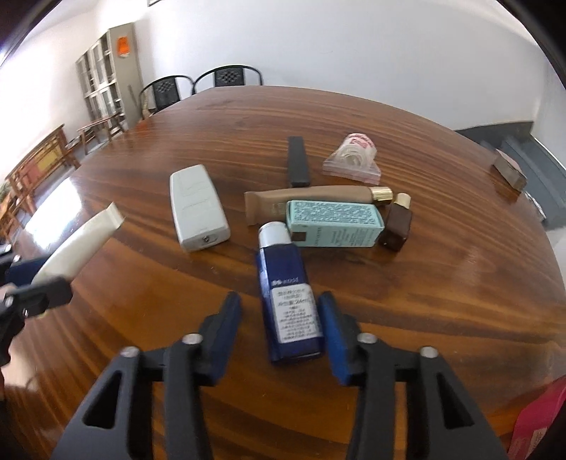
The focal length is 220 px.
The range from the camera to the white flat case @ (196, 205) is 16.1 cm.
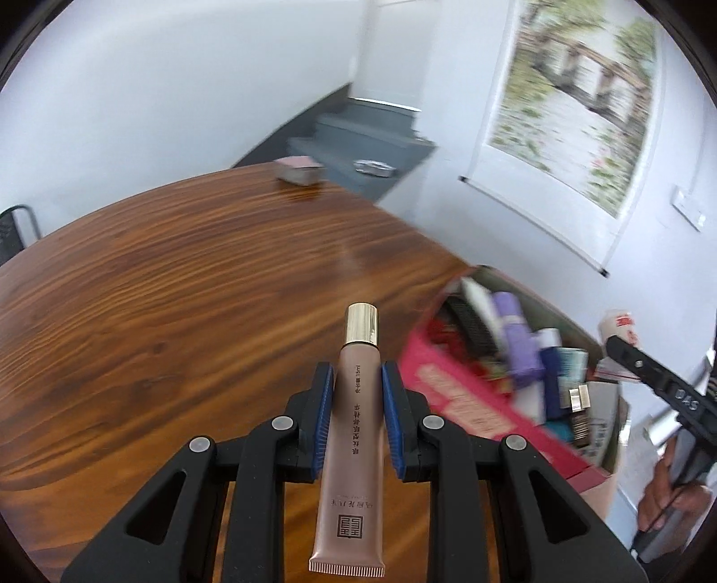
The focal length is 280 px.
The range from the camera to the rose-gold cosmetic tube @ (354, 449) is 8.8 cm.
